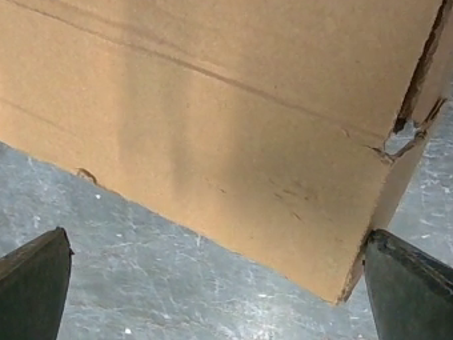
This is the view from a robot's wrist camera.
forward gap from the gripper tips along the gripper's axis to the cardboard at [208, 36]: 0.038 m
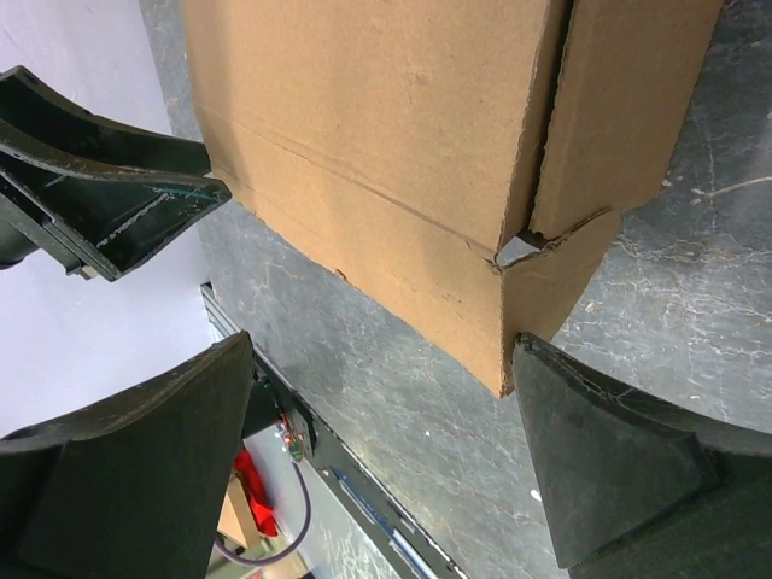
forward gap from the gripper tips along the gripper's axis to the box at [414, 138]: 0.039 m
